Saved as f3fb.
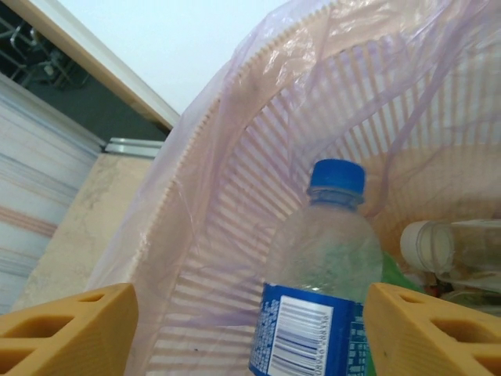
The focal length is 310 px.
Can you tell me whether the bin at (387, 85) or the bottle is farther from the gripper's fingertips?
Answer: The bin.
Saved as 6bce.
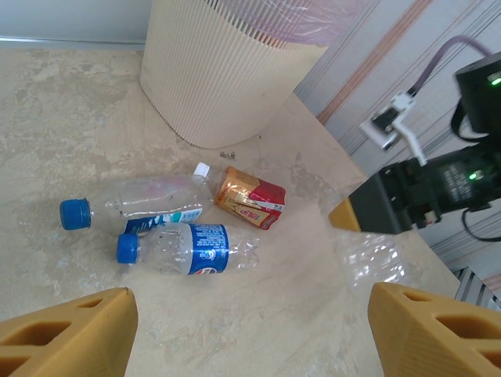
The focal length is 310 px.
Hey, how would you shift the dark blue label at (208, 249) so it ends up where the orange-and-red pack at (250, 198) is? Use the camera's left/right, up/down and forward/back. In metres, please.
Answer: Right: 0.045 m / up: 0.051 m / forward: 0.077 m.
